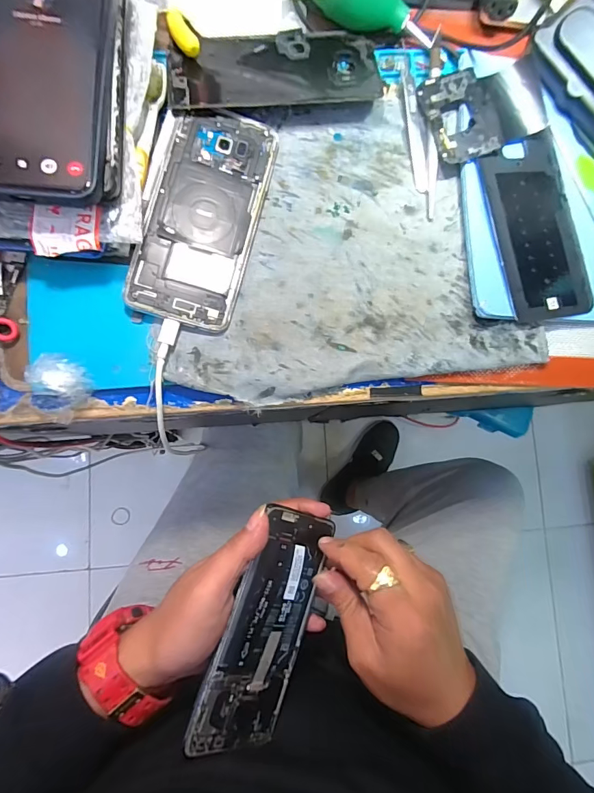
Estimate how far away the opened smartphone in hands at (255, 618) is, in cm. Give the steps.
Opposite edges: (295, 509), (220, 753)
Actual size across the view ≈ 18.3 cm
Size in the image = √((295 − 220)² + (753 − 509)²) = 255 px
Focal length ≈ 400 px
Depth = focal length × actual size ÷ size in the image = 400 × 18.3 ÷ 255 = 28.7 cm
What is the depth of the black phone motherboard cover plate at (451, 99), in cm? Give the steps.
Opposite edges: (440, 75), (472, 160)
Actual size across the view ≈ 6.9 cm
Size in the image = √((472 − 440)² + (160 − 75)²) = 91 px
Depth = focal length × actual size ÷ size in the image = 400 × 6.9 ÷ 91 = 30.3 cm
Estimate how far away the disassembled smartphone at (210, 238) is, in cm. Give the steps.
Opposite edges: (230, 116), (179, 326)
Actual size across the view ≈ 15.3 cm
Size in the image = √((230 − 179)² + (326 − 116)²) = 216 px
Depth = focal length × actual size ÷ size in the image = 400 × 15.3 ÷ 216 = 28.3 cm
